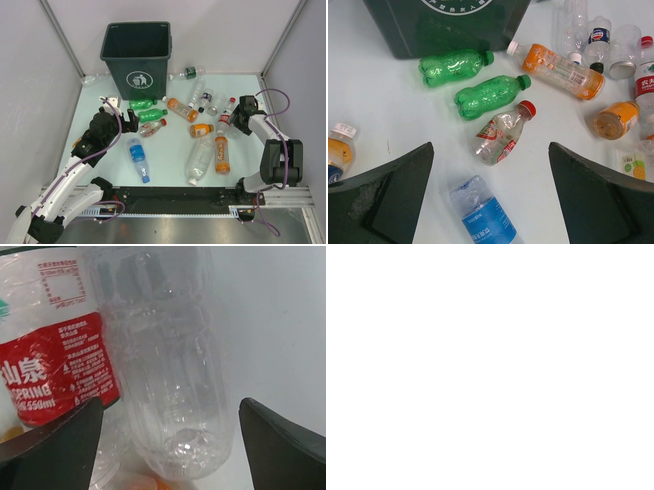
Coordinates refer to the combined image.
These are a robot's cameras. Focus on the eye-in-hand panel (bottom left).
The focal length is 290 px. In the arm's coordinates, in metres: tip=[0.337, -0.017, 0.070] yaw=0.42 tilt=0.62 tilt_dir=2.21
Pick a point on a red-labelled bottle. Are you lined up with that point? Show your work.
Red-labelled bottle: pixel (54, 353)
Where the gripper would land, going straight down: (182, 372)
Error right in the picture ≈ -0.057 m
Error up in the picture ≈ 0.025 m
Picture right, in the arm's axes = (cos(yaw), sin(yaw)) = (cos(0.42), sin(0.42)) = (0.913, 0.408)
Picture up, in the arm's axes = (-sin(yaw), cos(yaw)) = (-0.408, 0.913)
Move = error right × picture right + error up × picture up = -0.057 × (0.913, 0.408) + 0.025 × (-0.408, 0.913) = (-0.062, 0.000) m
New position = tip + move = (0.337, -0.017) + (-0.062, 0.000) = (0.275, -0.017) m
Length of the move = √((-0.062)² + 0.000²) = 0.062 m
Lined up (within 0.02 m)? 0.062 ≥ 0.02, so no
